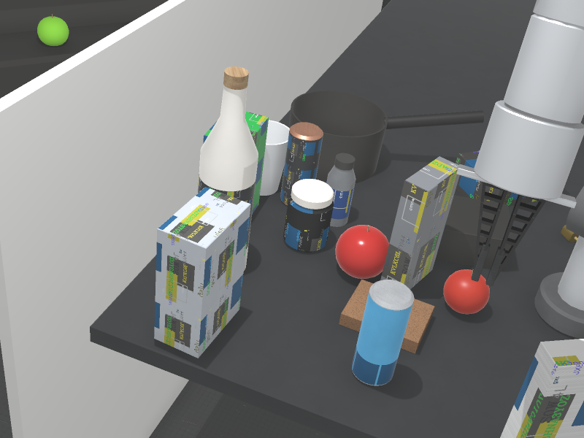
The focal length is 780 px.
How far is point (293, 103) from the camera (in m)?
1.359
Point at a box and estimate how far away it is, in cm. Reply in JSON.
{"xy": [200, 270], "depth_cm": 89.1}
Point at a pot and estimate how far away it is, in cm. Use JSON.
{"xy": [360, 122], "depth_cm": 143.4}
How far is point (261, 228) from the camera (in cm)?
120.8
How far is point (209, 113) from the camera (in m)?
1.473
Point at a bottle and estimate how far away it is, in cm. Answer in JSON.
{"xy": [342, 187], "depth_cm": 119.4}
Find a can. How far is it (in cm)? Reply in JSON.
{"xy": [382, 331], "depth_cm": 91.2}
